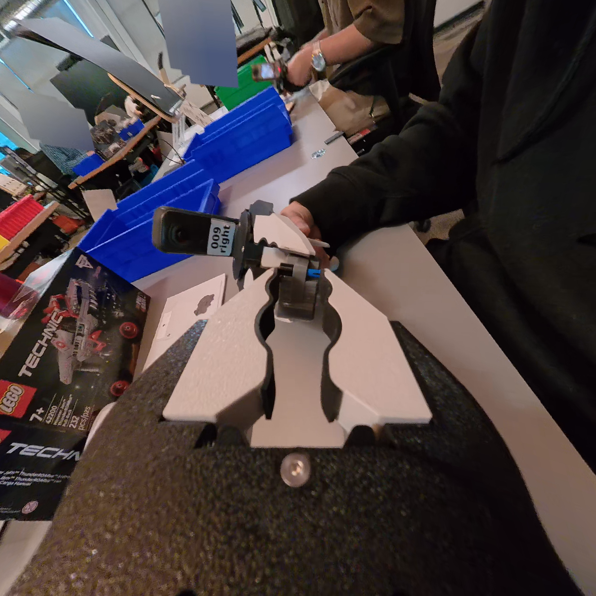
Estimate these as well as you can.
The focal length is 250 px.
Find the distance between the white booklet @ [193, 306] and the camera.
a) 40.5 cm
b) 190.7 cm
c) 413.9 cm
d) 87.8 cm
a)
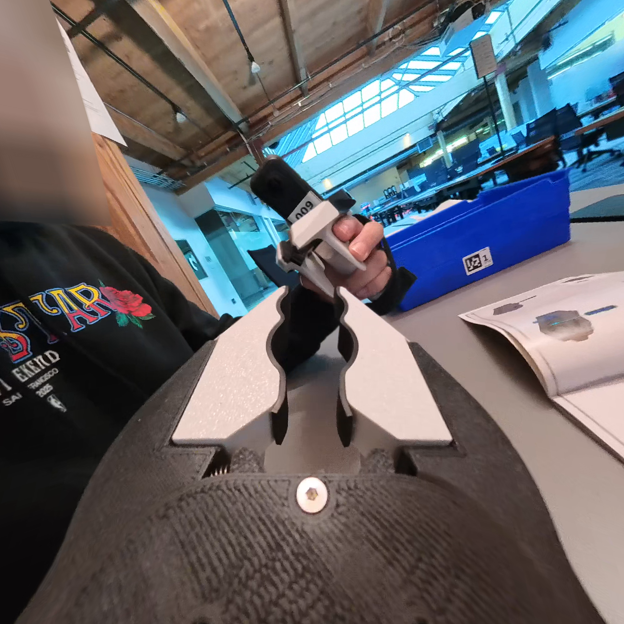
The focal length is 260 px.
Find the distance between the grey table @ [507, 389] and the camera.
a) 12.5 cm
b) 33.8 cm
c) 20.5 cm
c)
